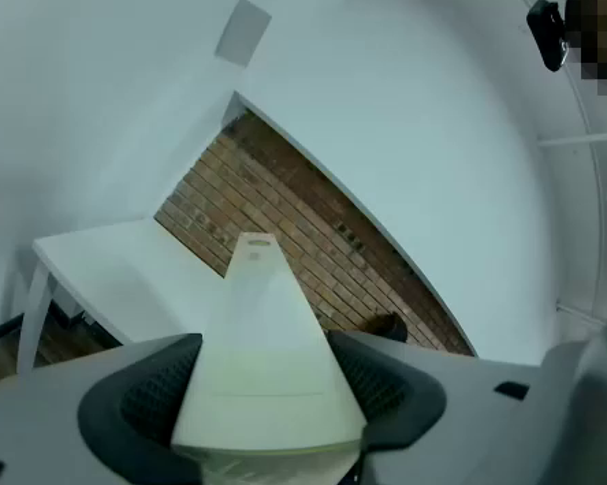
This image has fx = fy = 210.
What distance separates pixel <227, 222> from the camera, in mm? Roughly is fine. Use a full sentence.

The range from the camera to pixel <227, 222> is 958 mm.

Straight-line distance, pixel <345, 310> to the table at <101, 264>, in mm? Roughly is fine. Use a full sentence.

A string stretched from pixel <345, 310> to the table at <101, 264> would measure 1171 mm.

what is distance between pixel <410, 368> and pixel <317, 81>
Use mm. Roughly is fine. Use a full sentence.

A string stretched from pixel <410, 368> to pixel <317, 81> would measure 991 mm.

